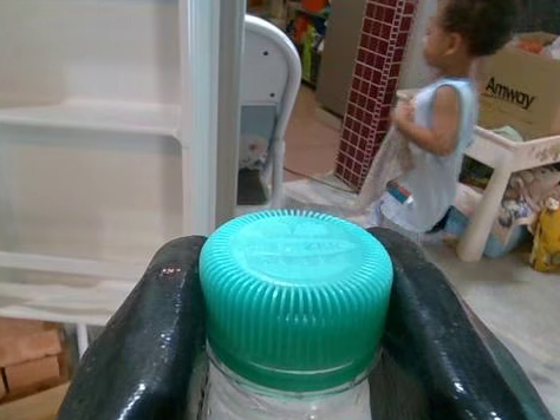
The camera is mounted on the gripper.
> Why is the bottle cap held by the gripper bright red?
It isn't red; it's teal green.
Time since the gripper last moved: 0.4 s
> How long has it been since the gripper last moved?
0.4 s
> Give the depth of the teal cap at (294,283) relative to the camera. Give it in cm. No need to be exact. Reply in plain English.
Maybe 7 cm.
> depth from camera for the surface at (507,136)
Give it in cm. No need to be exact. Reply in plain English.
146 cm.
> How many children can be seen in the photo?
There is one child in the photo.
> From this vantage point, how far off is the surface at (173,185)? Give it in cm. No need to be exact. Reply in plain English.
I'd estimate 70 cm.
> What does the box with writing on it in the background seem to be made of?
Cardboard
